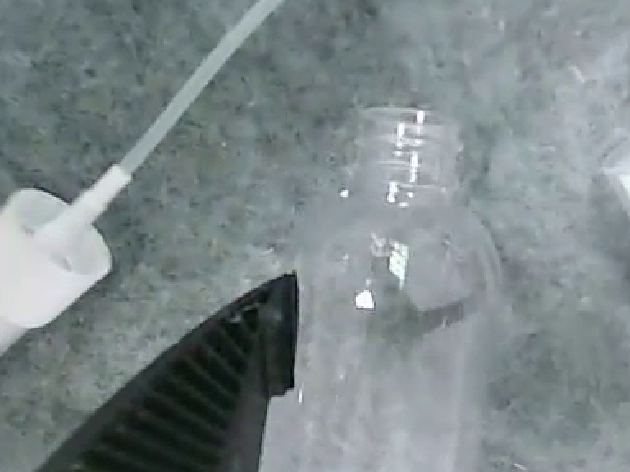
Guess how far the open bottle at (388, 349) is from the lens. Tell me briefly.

Maybe 16.6 cm.

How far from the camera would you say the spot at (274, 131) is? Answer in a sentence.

The camera is 15.2 cm from the spot at (274, 131).

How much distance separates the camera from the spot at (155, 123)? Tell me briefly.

15.4 cm, roughly.

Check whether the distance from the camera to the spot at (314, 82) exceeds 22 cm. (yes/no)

no

